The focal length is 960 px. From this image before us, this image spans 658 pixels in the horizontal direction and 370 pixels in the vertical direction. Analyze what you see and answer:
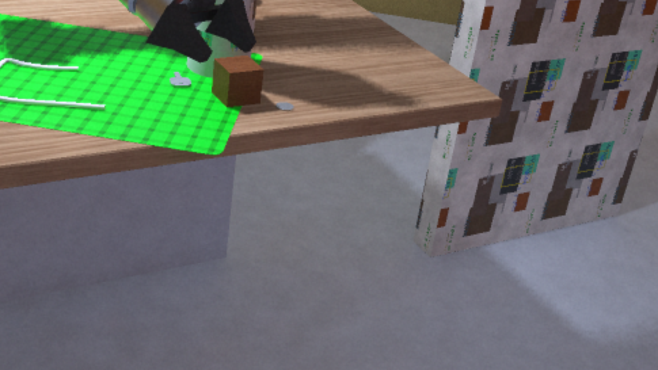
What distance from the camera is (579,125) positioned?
2486 millimetres

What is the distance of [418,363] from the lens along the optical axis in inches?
81.91

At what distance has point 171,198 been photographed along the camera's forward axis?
2.158 metres

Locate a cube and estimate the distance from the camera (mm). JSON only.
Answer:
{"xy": [236, 80], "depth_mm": 1199}

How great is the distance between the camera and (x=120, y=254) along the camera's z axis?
85.10 inches

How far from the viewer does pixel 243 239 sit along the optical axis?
2409 millimetres

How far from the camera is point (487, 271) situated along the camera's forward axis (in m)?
2.430
